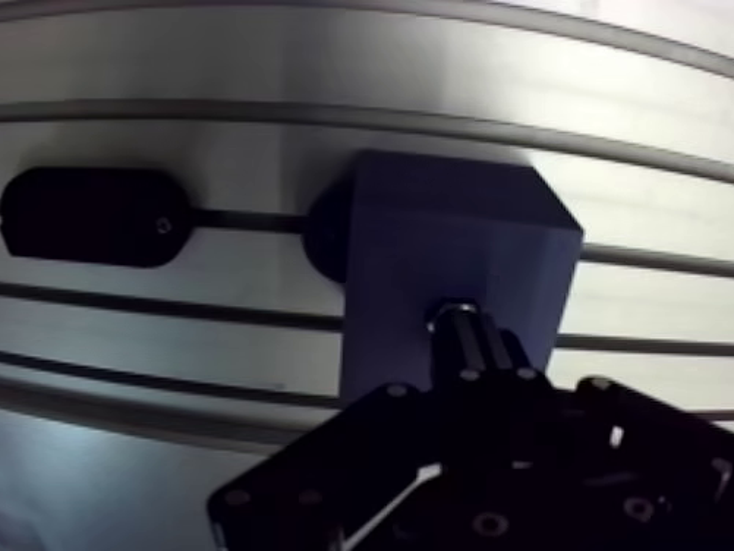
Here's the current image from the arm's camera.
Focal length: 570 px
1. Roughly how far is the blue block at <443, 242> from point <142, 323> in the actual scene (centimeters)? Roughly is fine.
18
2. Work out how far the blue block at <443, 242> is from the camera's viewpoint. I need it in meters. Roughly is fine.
0.17
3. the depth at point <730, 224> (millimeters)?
238
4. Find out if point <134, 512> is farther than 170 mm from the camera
Yes.
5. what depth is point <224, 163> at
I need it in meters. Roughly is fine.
0.24
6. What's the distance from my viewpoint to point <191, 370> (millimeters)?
288
